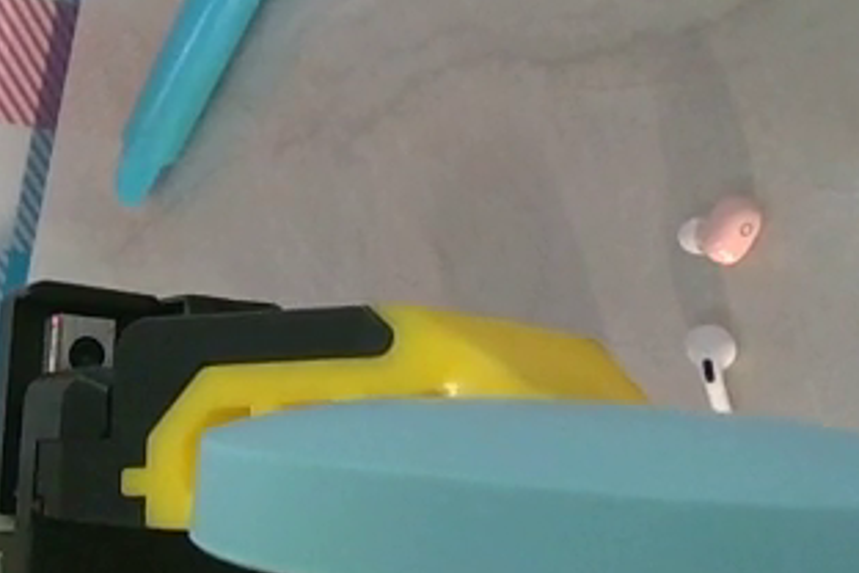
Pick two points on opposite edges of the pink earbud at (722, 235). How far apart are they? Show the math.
Real span ≈ 2.3 cm
Opposite edges: (694, 252), (761, 213)
Apparent span = √((761 − 694)² + (252 − 213)²) = 78 px
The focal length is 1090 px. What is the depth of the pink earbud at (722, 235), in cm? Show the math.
Depth = focal length × real span ÷ apparent span = 1090 × 2.3 ÷ 78 = 32.1 cm
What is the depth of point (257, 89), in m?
0.54
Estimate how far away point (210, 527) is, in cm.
7.8
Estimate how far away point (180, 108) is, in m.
0.55
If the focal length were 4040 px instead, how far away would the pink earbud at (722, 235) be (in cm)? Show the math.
Depth = focal length × real span ÷ apparent span = 4040 × 2.3 ÷ 78 = 119.1 cm
